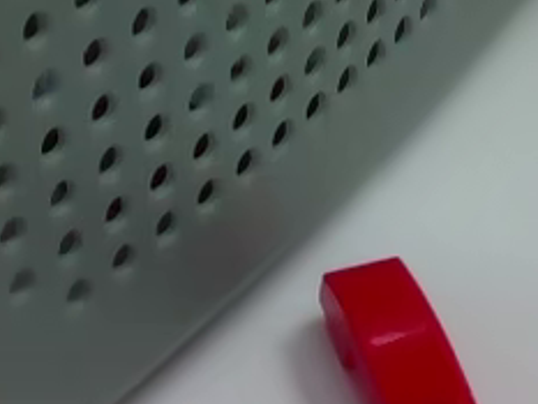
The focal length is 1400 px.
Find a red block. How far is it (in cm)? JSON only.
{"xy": [384, 331], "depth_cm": 24.8}
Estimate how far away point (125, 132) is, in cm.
21.8
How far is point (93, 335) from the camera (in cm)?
23.1
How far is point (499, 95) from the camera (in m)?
0.326
